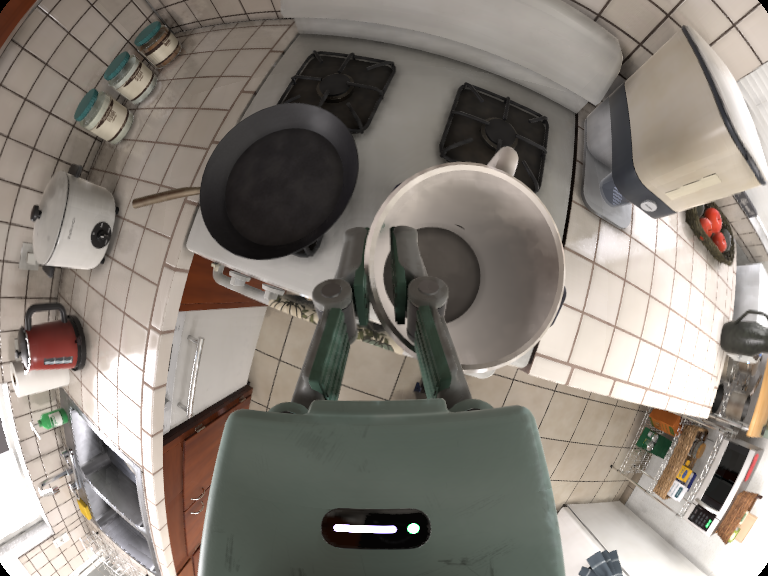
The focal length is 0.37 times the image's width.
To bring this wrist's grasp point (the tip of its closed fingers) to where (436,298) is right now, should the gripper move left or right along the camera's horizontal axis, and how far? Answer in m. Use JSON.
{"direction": "right", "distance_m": 0.020}

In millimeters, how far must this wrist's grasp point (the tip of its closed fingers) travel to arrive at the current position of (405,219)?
47

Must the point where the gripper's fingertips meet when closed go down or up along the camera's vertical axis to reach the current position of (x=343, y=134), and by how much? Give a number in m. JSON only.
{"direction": "up", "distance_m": 0.253}

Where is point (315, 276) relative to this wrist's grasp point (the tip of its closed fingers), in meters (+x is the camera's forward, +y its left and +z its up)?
(0.367, 0.122, 0.009)

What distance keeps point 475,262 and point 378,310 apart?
140mm

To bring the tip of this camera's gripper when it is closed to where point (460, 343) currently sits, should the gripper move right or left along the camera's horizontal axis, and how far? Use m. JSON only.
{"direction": "right", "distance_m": 0.045}

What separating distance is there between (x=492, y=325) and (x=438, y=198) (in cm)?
8.0

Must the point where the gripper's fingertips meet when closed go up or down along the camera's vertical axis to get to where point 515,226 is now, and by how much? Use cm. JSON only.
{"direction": "up", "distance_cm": 2.2}

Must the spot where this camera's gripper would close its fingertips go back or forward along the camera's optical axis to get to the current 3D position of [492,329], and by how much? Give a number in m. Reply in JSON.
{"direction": "forward", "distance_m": 0.019}

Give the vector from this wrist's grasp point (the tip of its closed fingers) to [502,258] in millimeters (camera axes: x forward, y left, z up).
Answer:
(41, -80, 8)

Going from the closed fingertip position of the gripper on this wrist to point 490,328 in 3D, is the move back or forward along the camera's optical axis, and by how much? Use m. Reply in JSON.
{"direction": "forward", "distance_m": 0.022}

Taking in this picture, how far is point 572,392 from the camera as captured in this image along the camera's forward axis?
4.509 ft

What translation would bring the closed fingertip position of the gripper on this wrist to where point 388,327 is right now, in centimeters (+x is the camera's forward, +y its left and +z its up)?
(-2.3, -0.3, -2.8)

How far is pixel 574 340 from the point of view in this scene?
1.620 feet

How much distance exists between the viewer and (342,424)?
0.053 m

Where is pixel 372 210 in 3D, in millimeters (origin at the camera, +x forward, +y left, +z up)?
(505, 21, 141)

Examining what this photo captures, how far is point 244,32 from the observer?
534 millimetres

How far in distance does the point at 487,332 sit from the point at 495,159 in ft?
0.338

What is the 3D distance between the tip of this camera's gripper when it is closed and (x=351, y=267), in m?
0.026

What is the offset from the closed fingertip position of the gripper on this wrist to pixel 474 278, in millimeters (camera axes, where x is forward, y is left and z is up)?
(89, -75, -4)
